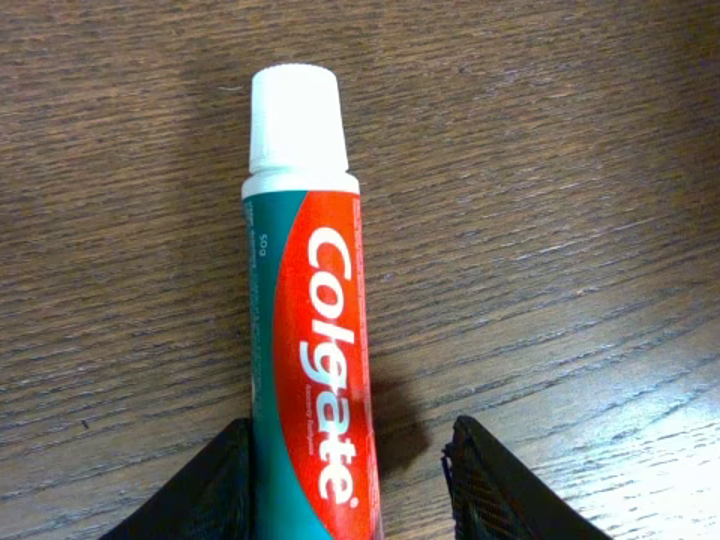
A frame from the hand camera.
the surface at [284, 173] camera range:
3.1 in
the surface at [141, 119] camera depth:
3.9 in
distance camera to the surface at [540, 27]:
4.4 in
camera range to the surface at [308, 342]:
3.0 in
